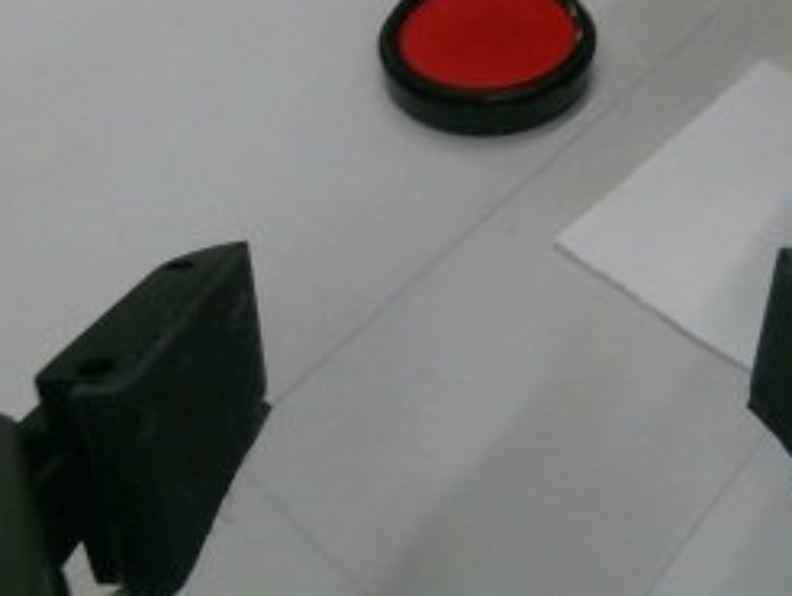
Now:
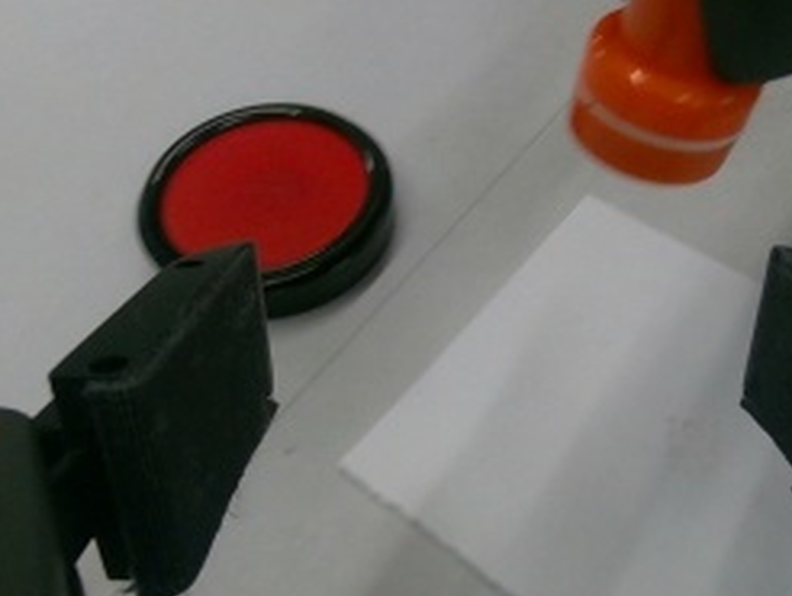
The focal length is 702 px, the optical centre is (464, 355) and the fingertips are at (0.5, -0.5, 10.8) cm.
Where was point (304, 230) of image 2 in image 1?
[524, 63]
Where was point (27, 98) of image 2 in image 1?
out of view
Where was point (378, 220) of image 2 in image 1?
[587, 60]
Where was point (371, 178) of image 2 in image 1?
[578, 33]
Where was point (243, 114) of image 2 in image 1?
out of view
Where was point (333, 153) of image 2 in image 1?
[545, 11]
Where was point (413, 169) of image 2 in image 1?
[609, 33]
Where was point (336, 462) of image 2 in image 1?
[552, 238]
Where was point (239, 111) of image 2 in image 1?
out of view
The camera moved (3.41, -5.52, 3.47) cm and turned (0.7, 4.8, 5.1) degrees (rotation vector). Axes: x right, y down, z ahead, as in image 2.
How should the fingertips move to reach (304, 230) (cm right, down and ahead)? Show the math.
Match in image 1: (524, 63)
Lens distortion: small
With the camera's turn undone = (524, 63) rotated by (-0.7, -4.8, -5.1) degrees = (439, 72)
Parallax in y = 72 - 230 = -158 px
Pixels from centre = 72 - 355 = -283 px
Depth = (focal length × move down - pixels from centre × move ahead) / parallax = (702 × (-5.52) - (-283) × 3.47) / (-158) = (-3875.04 - (-982.01)) / (-158) = -2893.03 / (-158) = 18.3 cm
Right of the camera = (x - centre x) × depth / focal length = (304 - 464) × 18.3 / 702 = -4.2 cm
Down from the camera = (y - centre y) × depth / focal length = (230 - 355) × 18.3 / 702 = -3.3 cm
Offset = (right, down, depth) - fingertips = (-4.2, -3.3, 18.3) - (0.5, -0.5, 10.8) = (-4.7, -2.8, 7.5) cm
Between the fingers? no
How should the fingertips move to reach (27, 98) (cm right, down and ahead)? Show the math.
Match in image 1: out of view, so can't triangulate
Estimated depth ≈ 22.9 cm
Right of the camera ≈ -14.4 cm
Down from the camera ≈ -8.5 cm
Offset = (right, down, depth) - fingertips = (-14.4, -8.5, 22.9) - (0.5, -0.5, 10.8) = (-14.9, -8.0, 12.1) cm
Between the fingers? no
